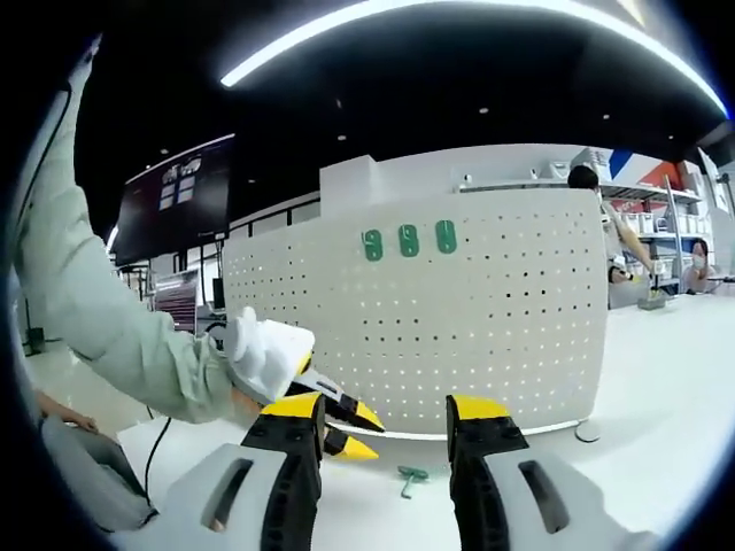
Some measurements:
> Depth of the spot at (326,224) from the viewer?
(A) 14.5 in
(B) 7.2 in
(A)
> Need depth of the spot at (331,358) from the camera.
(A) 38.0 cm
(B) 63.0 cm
(A)
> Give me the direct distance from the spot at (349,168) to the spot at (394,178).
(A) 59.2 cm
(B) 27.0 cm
(A)
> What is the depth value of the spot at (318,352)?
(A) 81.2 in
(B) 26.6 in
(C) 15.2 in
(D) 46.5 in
(C)
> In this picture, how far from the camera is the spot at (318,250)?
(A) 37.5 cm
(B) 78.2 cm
(A)
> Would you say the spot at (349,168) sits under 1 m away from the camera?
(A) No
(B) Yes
(A)
